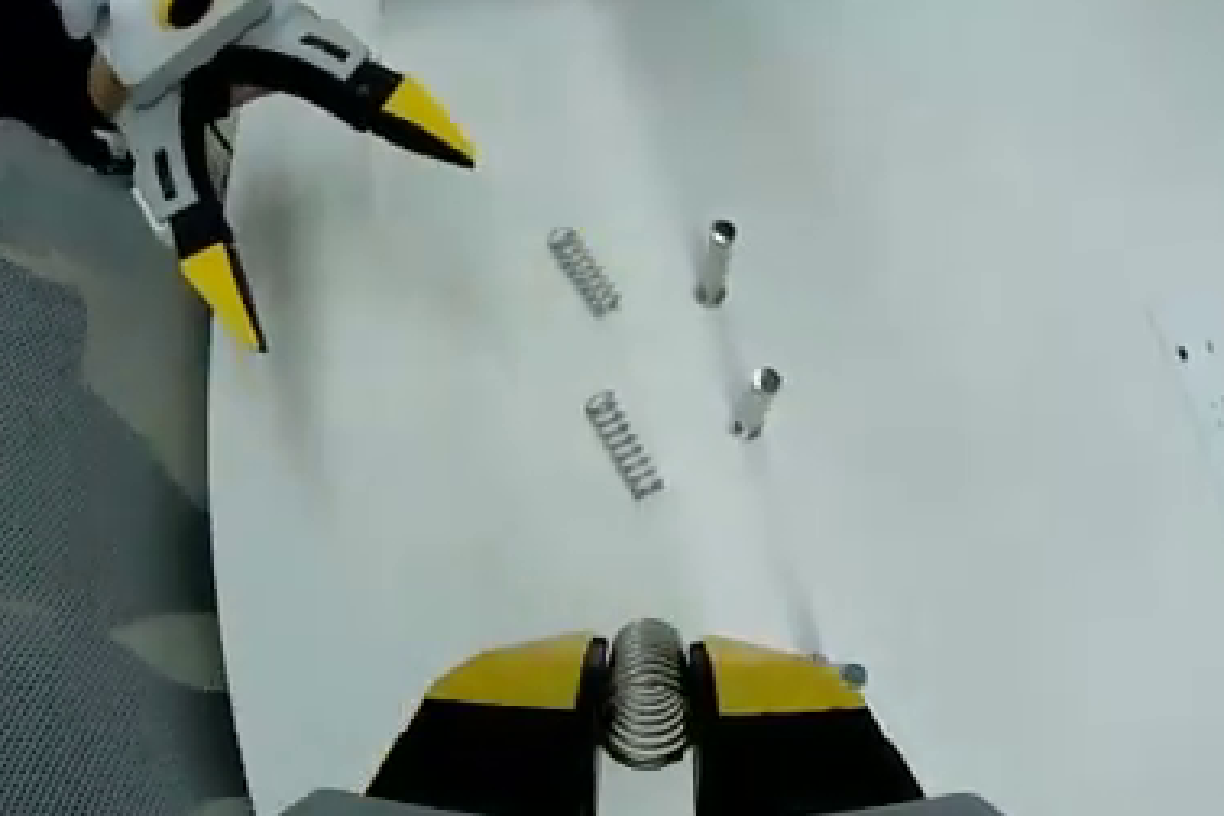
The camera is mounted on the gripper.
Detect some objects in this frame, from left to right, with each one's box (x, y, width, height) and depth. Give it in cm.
1. small metal cylinder: [696, 220, 42, 88], 30.3 cm
2. small metal cylinder: [732, 366, 48, 74], 28.6 cm

